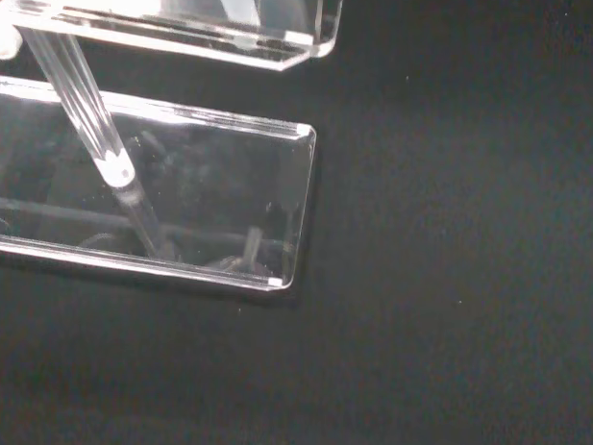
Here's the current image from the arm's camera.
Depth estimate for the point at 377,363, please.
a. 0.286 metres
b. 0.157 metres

a.

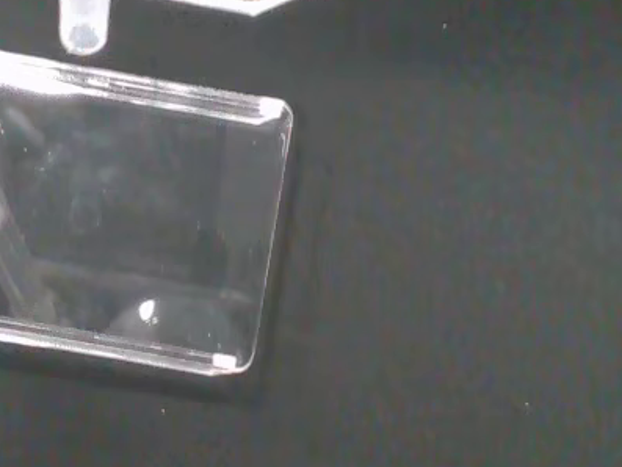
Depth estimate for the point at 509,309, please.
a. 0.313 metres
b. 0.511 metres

a.

